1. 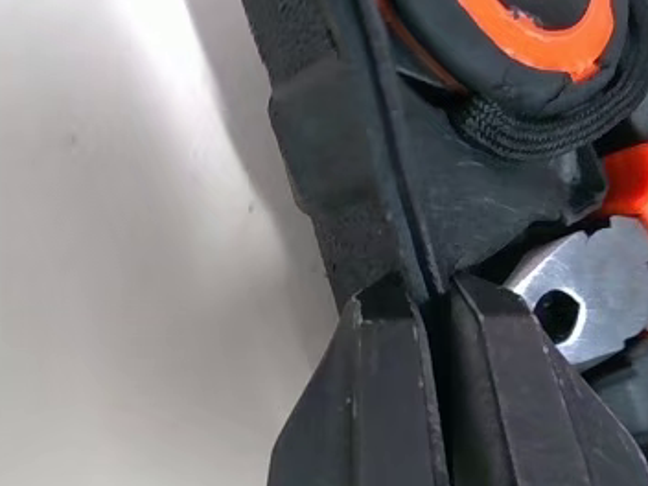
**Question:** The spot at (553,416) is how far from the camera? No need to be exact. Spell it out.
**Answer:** seven centimetres

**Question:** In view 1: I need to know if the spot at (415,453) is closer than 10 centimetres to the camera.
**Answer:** yes

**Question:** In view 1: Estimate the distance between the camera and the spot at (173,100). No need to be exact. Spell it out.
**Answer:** twelve centimetres

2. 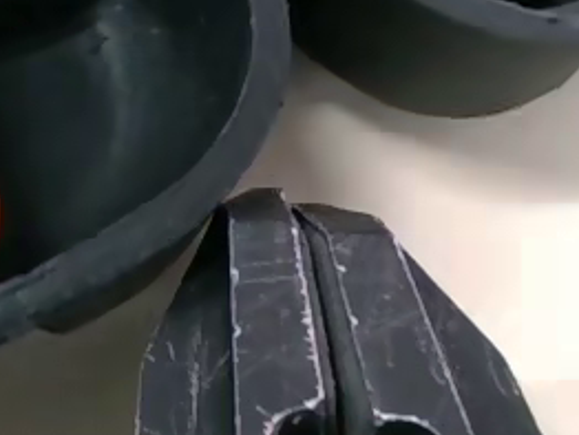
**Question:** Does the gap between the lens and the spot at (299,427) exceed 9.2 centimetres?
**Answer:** no

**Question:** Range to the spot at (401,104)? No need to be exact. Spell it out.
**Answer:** thirteen centimetres

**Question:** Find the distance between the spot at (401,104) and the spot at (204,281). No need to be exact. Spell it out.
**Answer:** six centimetres

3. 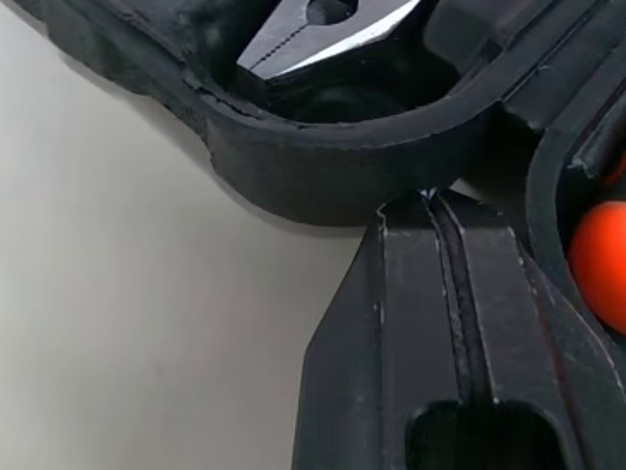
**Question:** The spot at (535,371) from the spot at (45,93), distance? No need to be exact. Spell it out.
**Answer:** ten centimetres

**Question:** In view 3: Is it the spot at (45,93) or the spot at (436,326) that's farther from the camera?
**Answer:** the spot at (45,93)

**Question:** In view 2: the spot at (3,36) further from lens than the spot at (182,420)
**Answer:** yes

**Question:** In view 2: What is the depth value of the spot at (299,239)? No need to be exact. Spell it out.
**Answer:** eight centimetres

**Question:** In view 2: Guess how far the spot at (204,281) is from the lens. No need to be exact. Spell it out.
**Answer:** eight centimetres

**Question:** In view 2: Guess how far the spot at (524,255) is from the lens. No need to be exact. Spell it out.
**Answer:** thirteen centimetres

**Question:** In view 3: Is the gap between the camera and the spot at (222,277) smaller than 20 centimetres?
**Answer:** yes

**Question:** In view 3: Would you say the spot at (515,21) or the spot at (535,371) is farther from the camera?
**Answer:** the spot at (515,21)

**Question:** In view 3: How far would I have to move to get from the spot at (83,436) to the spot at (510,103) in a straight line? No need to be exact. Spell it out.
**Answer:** eight centimetres

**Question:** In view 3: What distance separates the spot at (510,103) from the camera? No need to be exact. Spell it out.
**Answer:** nine centimetres

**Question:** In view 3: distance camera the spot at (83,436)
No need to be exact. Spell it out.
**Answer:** ten centimetres

